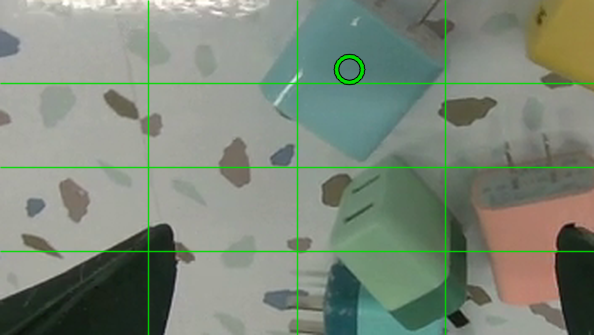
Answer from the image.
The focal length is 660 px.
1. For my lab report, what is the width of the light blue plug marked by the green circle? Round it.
4 cm
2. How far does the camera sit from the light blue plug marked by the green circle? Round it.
19 cm
